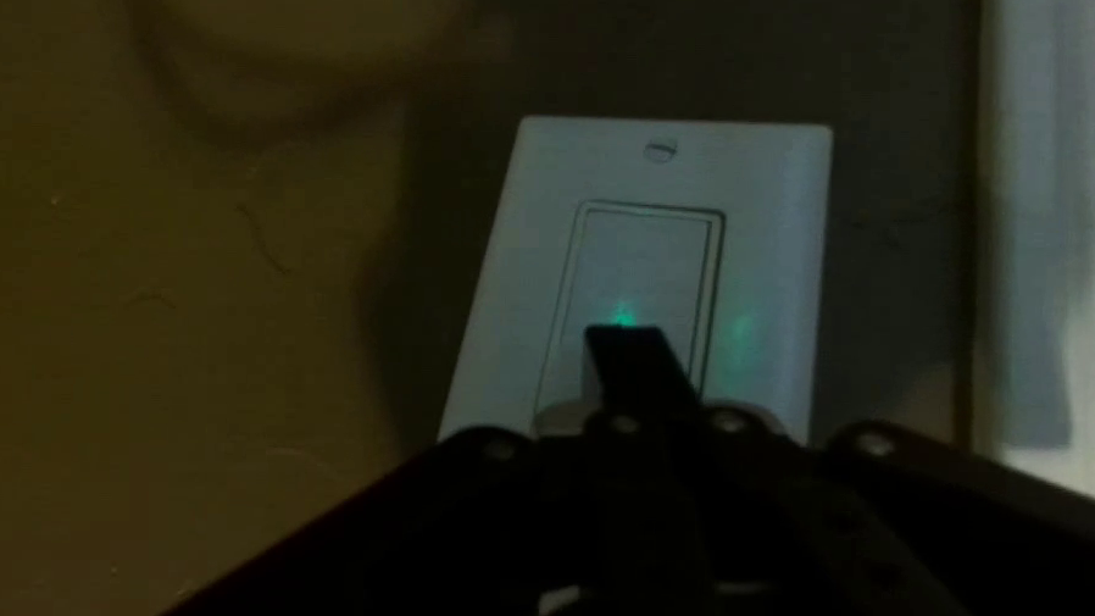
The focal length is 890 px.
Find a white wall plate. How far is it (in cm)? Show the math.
Position in the image: (659, 220)
Edges: (480, 276), (819, 288)
Size in the image = sqrt((819 - 480)^2 + (288 - 276)^2) = 339 px
Real size ≈ 7.4 cm
Depth = focal length * real size / size in the image = 890 * 7.4 / 339 = 19.4 cm
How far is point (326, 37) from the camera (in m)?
0.266
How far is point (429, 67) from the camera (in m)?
0.249
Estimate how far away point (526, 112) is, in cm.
23.3
